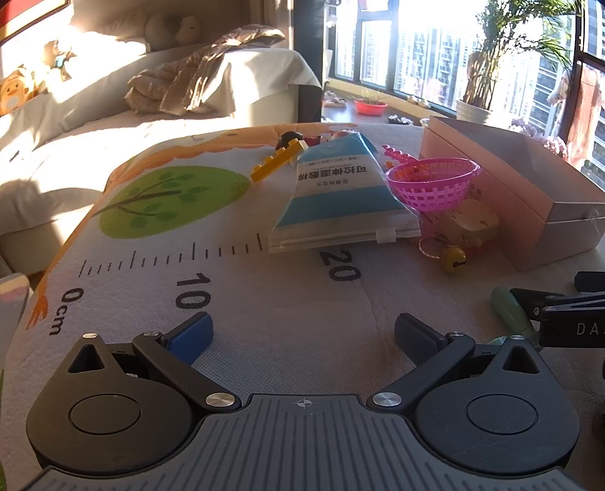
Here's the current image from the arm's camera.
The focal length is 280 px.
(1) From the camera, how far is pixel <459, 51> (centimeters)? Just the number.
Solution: 188.1
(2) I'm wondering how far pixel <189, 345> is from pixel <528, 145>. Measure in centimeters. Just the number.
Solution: 47.8
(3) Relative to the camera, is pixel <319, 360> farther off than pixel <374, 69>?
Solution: Nope.
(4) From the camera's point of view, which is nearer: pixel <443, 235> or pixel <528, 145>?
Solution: pixel <443, 235>
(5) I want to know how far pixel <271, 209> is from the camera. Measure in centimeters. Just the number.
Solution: 24.5
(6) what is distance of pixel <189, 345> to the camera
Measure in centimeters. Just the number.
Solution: 10.8
